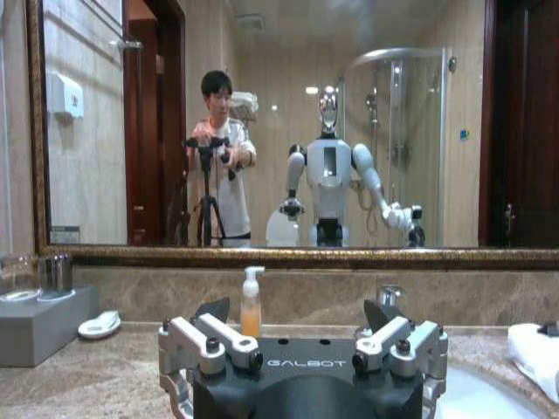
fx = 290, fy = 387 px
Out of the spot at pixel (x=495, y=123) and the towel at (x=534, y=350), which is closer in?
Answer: towel at (x=534, y=350)
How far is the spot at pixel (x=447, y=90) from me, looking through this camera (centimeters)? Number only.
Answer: 234.2
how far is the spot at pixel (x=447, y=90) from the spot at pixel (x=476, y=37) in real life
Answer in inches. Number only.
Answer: 14.4
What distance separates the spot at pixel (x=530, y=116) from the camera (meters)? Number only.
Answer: 1.640
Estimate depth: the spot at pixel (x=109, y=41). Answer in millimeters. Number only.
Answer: 1300
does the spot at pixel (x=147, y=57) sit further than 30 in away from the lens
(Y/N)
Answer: Y.
